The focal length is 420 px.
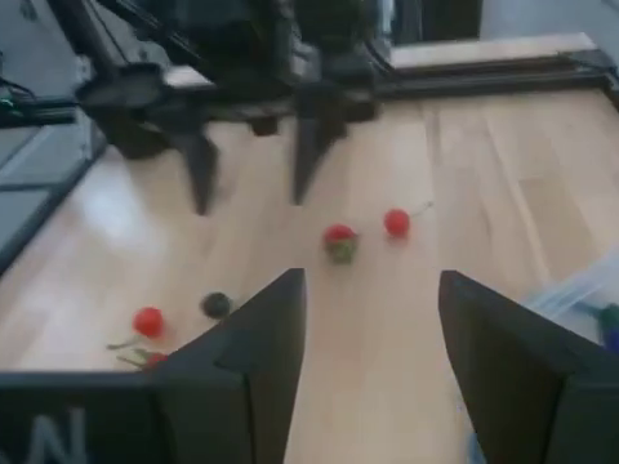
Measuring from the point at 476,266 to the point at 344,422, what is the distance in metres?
0.184

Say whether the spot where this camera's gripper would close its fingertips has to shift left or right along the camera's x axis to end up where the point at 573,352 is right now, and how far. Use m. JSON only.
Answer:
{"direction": "right", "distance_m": 0.025}

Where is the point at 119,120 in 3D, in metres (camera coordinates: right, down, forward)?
(-0.252, -0.149, 0.564)

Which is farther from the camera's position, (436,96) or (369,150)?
(436,96)

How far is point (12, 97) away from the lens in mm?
781

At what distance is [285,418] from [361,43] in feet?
1.891

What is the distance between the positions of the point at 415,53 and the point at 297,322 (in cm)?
71.7

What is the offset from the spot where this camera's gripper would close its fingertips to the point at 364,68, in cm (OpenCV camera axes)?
(2.1, -12.9, 17.1)

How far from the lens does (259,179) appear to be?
532mm

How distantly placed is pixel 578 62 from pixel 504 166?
0.851 ft

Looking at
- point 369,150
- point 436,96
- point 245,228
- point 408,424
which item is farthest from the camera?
point 436,96

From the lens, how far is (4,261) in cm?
49.7

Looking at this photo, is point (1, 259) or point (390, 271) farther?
point (1, 259)

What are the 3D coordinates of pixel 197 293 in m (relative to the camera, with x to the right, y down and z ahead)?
(-0.108, 0.060, 0.413)

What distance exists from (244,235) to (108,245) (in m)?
0.162

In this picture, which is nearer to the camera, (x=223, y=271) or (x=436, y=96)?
(x=223, y=271)

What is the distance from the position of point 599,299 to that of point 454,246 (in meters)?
0.127

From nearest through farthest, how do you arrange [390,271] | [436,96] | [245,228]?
1. [390,271]
2. [245,228]
3. [436,96]

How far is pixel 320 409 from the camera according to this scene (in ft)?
1.018

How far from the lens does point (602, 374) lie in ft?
0.182

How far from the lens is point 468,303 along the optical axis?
0.278 ft

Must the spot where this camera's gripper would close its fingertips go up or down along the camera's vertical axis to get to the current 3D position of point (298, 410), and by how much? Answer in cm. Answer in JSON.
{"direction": "down", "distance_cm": 11.6}

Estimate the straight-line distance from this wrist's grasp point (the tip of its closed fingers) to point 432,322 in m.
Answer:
0.257

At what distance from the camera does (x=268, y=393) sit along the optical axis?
2.72 inches

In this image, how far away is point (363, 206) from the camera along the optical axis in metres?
0.463

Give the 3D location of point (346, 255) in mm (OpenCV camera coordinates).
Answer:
(36, 23, 399)

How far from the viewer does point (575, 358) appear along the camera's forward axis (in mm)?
60
